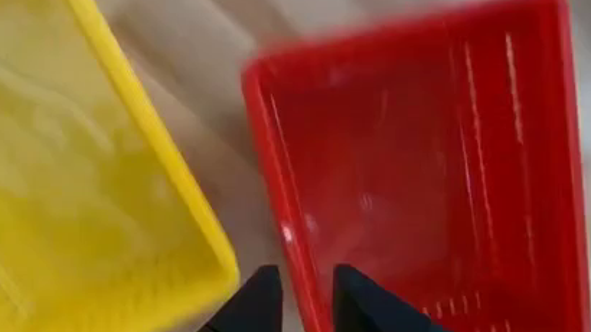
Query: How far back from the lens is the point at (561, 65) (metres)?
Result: 0.180
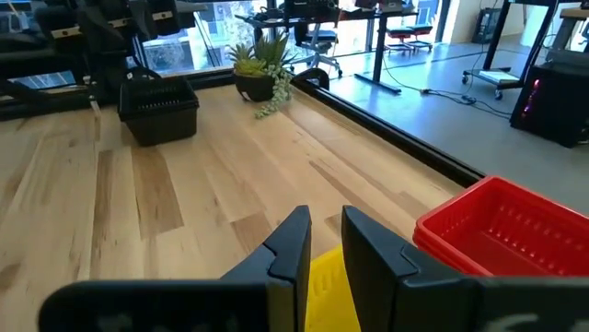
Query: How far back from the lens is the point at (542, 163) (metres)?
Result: 1.948
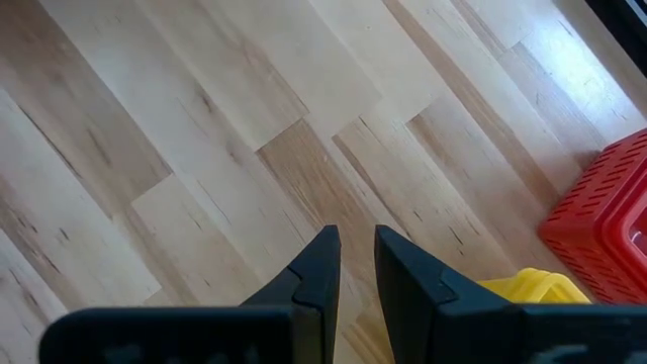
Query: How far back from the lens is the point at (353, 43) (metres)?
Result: 0.216
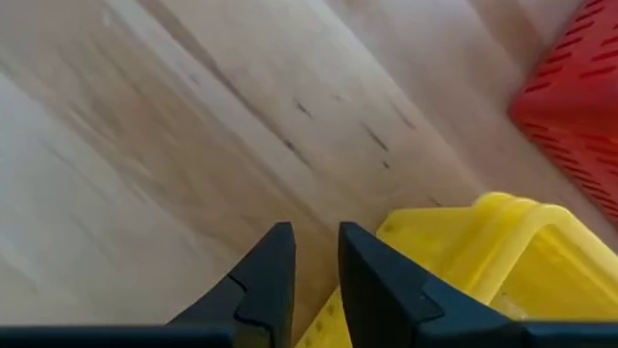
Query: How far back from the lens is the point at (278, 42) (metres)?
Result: 0.141
